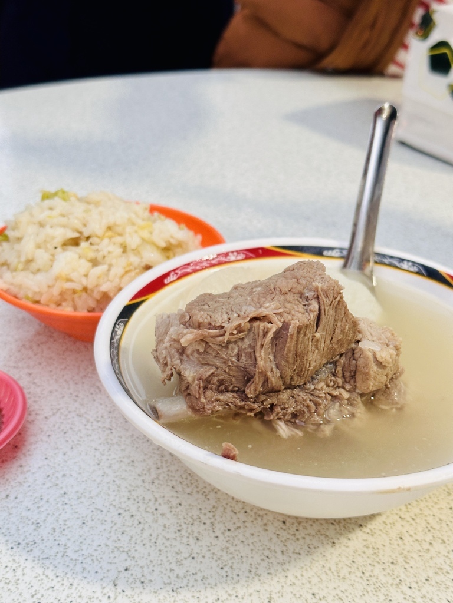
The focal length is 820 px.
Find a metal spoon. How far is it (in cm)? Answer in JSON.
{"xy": [371, 196], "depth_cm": 37.2}
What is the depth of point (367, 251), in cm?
36.7
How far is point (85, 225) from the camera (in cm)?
39.1
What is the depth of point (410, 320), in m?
0.354
